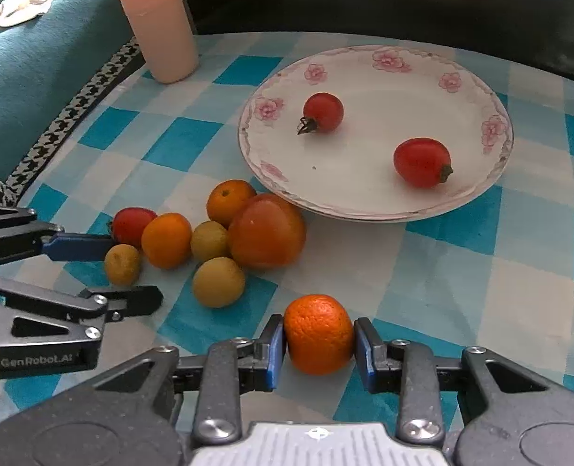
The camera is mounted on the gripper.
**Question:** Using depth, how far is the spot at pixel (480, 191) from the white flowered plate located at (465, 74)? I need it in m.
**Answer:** 0.123 metres

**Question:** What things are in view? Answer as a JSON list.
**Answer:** ["white plate with pink flowers", "small red tomatoes", "round orange and yellowish fruits", "black robot grippers with blue parts", "blue and white checked cloth", "peach-coloured cylindrical object"]

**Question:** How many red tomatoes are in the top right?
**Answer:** There are two red tomatoes there.

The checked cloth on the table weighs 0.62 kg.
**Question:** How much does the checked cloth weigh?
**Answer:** 0.62 kg

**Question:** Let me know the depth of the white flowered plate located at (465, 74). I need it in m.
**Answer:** 0.222 metres

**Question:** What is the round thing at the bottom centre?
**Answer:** It is an orange, tomato-like fruit held between the gripper's fingers.

